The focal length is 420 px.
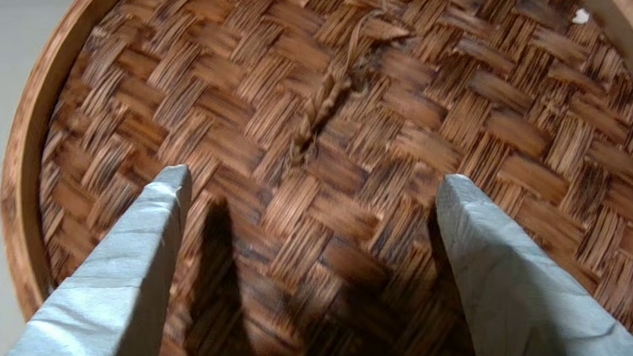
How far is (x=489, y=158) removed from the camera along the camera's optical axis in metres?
0.163

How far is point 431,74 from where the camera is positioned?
0.173 metres

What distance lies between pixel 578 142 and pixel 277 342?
13.6 centimetres

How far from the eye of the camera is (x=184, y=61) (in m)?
0.178

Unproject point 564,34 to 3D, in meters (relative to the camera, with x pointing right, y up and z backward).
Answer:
(0.105, 0.061, -0.188)

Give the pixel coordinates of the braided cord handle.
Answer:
(341, 88)

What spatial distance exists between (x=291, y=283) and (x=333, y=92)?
0.077 m

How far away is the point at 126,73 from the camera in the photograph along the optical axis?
7.03 inches

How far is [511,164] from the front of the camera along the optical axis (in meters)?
0.162

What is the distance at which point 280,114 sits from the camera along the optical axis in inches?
6.59

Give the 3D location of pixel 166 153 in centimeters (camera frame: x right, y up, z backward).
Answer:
(-6.1, 1.0, -16.4)

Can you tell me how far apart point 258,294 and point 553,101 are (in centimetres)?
13.7

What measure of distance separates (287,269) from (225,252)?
0.079 feet

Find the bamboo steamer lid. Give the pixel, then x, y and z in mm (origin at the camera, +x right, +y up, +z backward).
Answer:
(331, 151), at (5, 10, -162)

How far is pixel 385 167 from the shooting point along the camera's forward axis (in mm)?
160

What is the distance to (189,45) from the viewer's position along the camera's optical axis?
18.1 cm
